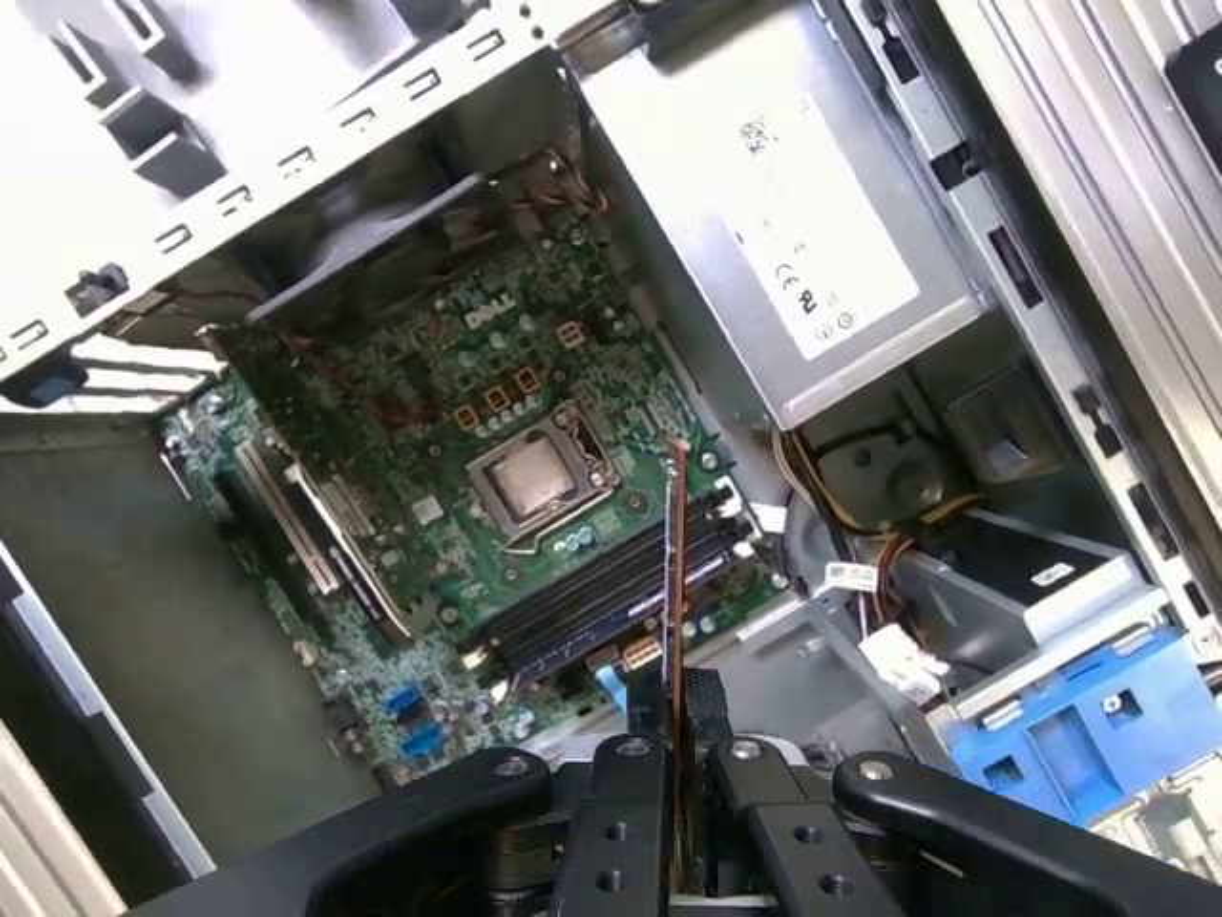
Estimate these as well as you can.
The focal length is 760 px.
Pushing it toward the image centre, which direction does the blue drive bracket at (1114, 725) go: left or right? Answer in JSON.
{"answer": "left"}
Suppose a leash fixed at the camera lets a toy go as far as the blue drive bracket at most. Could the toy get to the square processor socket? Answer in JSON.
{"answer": "no"}
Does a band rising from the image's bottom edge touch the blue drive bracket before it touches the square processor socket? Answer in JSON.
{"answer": "yes"}
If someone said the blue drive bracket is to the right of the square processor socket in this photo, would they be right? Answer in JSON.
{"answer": "yes"}
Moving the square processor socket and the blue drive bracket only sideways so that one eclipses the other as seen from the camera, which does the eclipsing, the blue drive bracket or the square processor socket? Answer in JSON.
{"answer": "the blue drive bracket"}
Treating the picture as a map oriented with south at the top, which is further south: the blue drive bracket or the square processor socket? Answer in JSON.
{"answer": "the square processor socket"}
